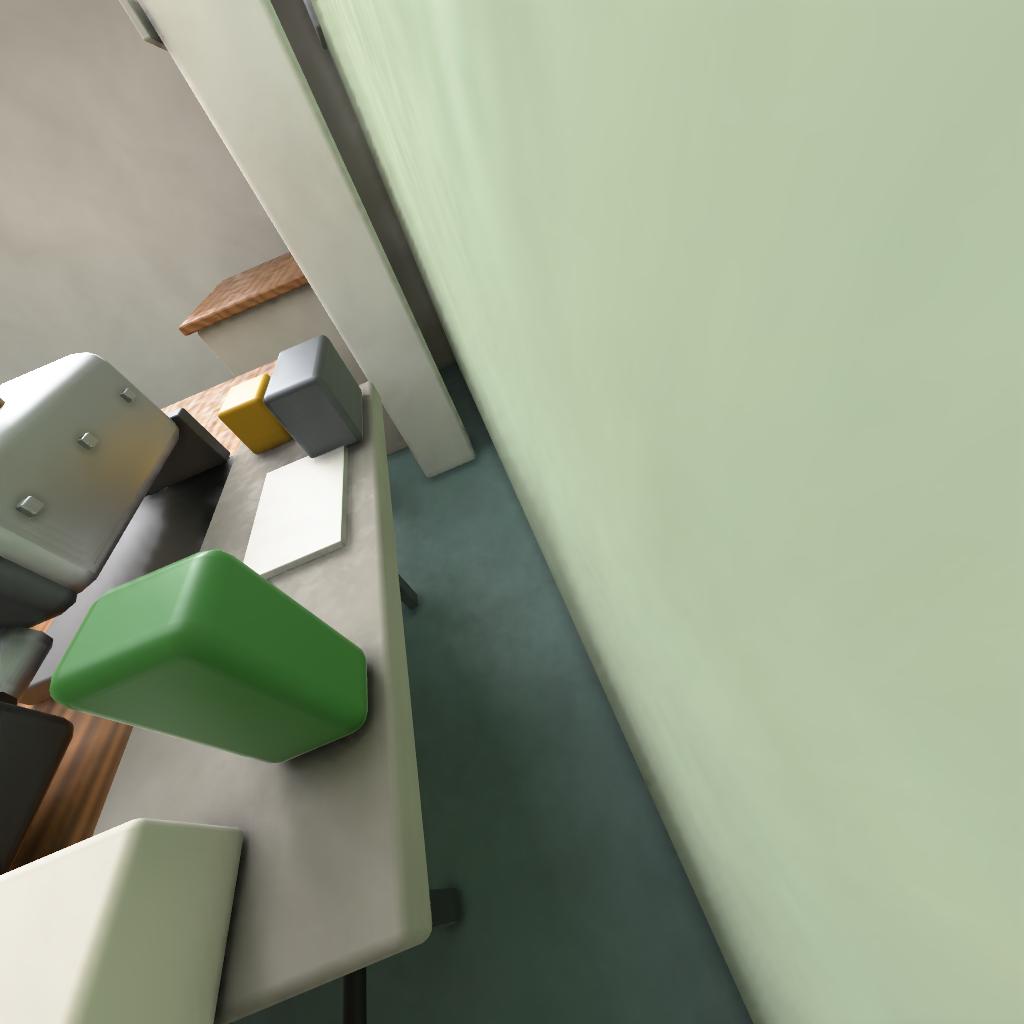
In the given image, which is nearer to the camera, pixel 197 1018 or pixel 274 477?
pixel 197 1018

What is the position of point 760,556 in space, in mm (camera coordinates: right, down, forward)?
(46, 8, 73)

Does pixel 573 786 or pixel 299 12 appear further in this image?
pixel 299 12

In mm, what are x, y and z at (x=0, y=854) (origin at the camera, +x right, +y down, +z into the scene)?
(-574, 385, 448)

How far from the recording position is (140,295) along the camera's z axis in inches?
85.95

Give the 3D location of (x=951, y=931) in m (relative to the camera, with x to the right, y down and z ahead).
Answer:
(0.071, 0.068, 0.064)

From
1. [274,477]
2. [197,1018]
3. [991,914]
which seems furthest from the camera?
[274,477]

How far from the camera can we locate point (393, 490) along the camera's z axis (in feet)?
6.931

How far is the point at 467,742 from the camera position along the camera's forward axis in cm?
119.5

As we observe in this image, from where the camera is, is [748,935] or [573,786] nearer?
[748,935]

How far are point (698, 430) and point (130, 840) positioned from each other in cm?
48.9

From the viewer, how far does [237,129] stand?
1.109 meters

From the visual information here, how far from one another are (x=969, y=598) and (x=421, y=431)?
1943 mm

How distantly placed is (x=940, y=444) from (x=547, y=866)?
126.5 centimetres

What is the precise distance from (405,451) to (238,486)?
148.4 centimetres

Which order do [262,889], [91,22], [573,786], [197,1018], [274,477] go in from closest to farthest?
[197,1018] → [262,889] → [274,477] → [573,786] → [91,22]

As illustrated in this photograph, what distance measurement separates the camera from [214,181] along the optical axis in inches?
77.81

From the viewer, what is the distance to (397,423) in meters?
1.825

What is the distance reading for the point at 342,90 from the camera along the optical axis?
189.5cm

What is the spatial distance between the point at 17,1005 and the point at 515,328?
1.731 feet

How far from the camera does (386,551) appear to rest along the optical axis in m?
0.633

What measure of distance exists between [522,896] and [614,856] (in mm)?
236

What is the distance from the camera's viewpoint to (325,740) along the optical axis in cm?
41.5
